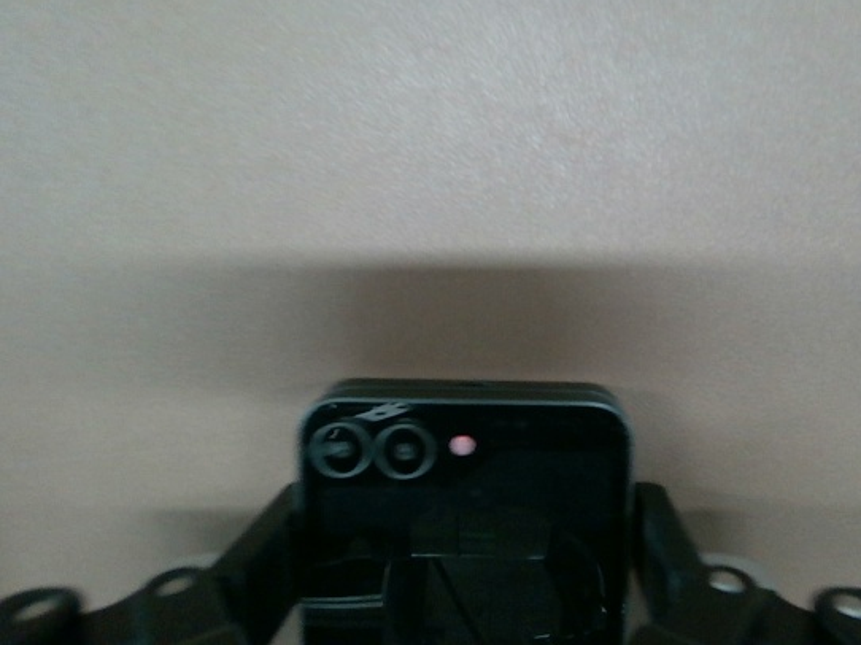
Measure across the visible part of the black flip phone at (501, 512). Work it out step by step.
True span ≈ 7.0 cm
Opposite edges: (297, 512), (629, 512)
Apparent span = 629 - 297 = 332 px
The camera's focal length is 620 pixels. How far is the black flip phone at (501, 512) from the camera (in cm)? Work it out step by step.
Distance = focal length × true span / apparent span = 620 × 7.0 / 332 = 13.1 cm
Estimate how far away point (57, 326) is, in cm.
14.0
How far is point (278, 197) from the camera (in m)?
0.137
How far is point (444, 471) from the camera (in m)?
0.128
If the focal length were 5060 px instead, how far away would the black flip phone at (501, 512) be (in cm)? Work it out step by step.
Distance = focal length × true span / apparent span = 5060 × 7.0 / 332 = 106.7 cm
